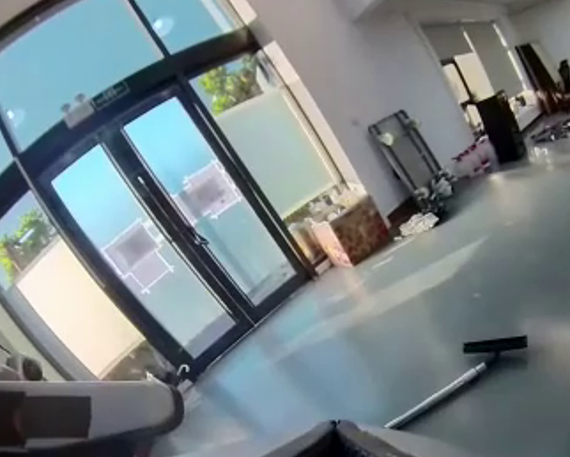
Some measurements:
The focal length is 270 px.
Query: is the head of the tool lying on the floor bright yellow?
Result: No, it's black.
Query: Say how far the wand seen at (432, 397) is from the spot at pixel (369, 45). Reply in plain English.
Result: The estimated distance from the spot at pixel (369, 45) to the wand seen at (432, 397) is 3.69 m.
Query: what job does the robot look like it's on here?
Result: It seems to be picking up or handling a long-handled floor cleaning tool.
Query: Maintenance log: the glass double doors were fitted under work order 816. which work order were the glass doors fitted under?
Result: work order 816
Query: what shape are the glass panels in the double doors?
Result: tall rectangles
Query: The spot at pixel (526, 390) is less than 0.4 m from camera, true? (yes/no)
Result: No
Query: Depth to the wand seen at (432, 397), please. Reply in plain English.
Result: The wand seen at (432, 397) lies at roughly 0.79 m from the camera.
